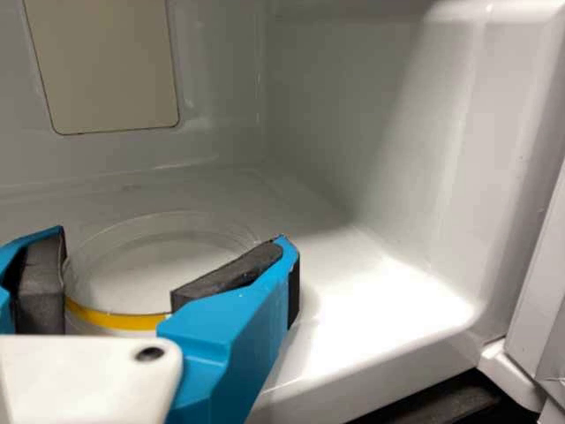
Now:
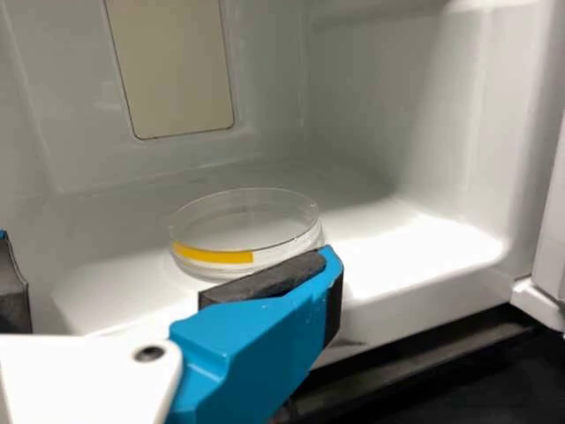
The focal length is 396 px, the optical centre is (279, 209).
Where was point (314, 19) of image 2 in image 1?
[276, 10]
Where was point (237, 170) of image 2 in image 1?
[180, 177]
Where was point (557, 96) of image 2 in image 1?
[558, 142]
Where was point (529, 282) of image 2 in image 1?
[500, 347]
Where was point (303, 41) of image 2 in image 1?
[262, 33]
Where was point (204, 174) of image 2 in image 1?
[139, 180]
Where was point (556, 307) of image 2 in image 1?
[530, 385]
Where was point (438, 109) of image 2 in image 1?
[409, 136]
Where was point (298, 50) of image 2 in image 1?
[257, 44]
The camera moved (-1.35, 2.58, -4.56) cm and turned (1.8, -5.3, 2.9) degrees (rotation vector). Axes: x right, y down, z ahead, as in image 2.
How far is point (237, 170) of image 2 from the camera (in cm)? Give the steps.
Match in image 1: (180, 177)
Lens distortion: small
Without the rotation = (180, 177) rotated by (-1.8, 5.3, -2.9) degrees = (217, 194)
Shift in y = 194 - 170 = 24 px
Pixels from centre = 194 - 209 = -15 px
Depth = (focal length · move down - pixels from centre · move ahead) / shift = (396 · 2.58 - (-15) · (-4.56)) / 24 = (1021.68 - 68.4) / 24 = 953.28 / 24 = 39.7 cm
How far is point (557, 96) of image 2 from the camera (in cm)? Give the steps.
Match in image 1: (558, 142)
Lens distortion: small
Without the rotation = (558, 142) rotated by (-1.8, 5.3, -2.9) degrees = (611, 134)
Shift in x = 611 - 557 = 54 px
Pixels from centre = 611 - 279 = 332 px
Depth = (focal length · move right - pixels from centre · move ahead) / shift = (396 · (-1.35) - 332 · (-4.56)) / 54 = (-534.6 - (-1513.92)) / 54 = 979.32 / 54 = 18.1 cm
